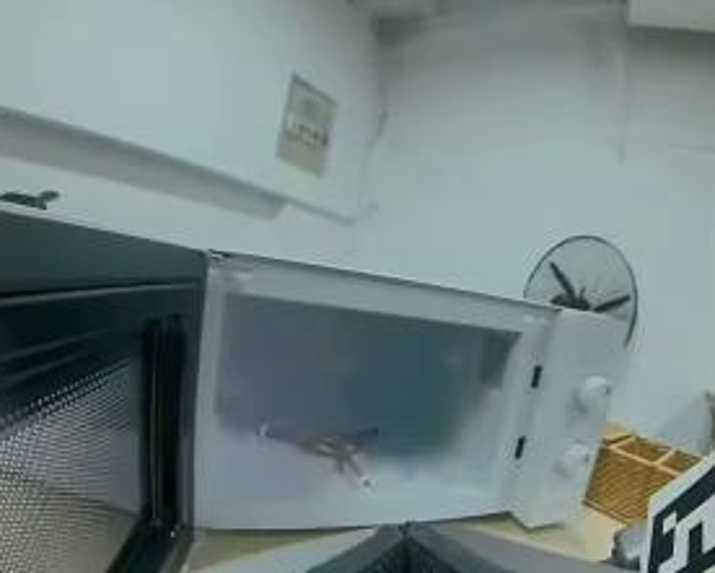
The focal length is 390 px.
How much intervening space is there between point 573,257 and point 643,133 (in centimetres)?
104.2

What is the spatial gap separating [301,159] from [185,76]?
93.2 cm

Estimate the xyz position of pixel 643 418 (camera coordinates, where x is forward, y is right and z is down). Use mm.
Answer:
(1825, 1633, 730)

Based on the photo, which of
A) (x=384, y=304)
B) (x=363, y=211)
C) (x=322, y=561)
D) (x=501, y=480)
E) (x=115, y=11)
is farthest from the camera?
(x=363, y=211)

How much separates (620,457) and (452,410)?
0.778 ft

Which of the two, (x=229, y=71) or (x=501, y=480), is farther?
(x=229, y=71)

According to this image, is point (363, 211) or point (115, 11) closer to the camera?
point (115, 11)

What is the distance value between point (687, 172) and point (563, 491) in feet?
7.872

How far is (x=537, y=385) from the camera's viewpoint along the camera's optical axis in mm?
381

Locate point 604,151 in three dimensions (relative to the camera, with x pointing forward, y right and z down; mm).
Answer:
(2108, 1492, -863)

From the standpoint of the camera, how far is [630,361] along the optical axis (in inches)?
75.25

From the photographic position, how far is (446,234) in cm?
265.4

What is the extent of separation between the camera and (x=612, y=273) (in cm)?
182.6

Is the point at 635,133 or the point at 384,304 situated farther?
the point at 635,133

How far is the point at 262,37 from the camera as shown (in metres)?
2.145

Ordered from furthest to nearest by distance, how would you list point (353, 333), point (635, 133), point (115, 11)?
point (635, 133) > point (115, 11) > point (353, 333)

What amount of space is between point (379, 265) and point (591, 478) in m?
2.537

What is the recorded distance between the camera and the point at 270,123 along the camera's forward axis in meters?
2.324

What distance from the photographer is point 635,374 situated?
74.26 inches

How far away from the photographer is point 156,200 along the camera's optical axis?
1923 mm

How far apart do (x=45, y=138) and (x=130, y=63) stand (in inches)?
19.89

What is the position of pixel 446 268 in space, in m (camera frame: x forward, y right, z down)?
(2.631, 0.607, -0.129)

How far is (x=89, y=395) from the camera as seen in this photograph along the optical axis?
159 millimetres
